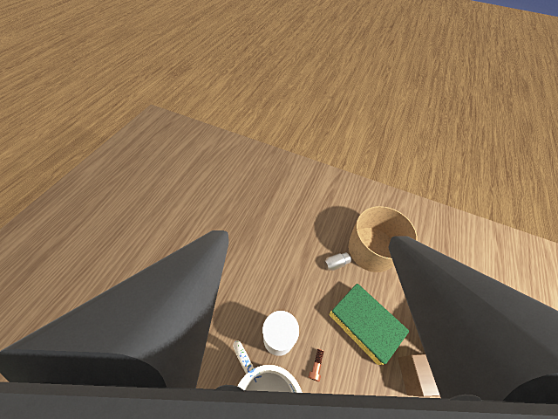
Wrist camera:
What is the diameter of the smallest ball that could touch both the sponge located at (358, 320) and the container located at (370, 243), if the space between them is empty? 38 millimeters.
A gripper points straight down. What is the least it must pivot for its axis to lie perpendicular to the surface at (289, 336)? 0 deg.
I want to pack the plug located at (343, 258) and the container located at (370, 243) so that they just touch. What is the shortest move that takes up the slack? 7 millimeters.
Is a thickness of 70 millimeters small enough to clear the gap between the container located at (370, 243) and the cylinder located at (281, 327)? Yes.
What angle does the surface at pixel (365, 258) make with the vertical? 4 deg.
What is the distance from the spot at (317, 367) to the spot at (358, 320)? 82 millimeters.
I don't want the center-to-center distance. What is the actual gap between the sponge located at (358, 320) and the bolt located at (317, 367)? 43 millimeters.
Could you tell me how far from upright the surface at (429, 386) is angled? 90 deg.
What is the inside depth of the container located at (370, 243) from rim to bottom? 61 millimeters.
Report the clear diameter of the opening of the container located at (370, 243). 89 millimeters.
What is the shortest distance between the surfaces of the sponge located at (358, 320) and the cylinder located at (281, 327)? 60 millimeters.
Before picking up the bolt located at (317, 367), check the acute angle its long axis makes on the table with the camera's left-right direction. 70 deg.
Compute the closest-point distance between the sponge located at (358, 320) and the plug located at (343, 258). 34 millimeters.
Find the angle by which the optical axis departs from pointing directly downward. 34 deg.
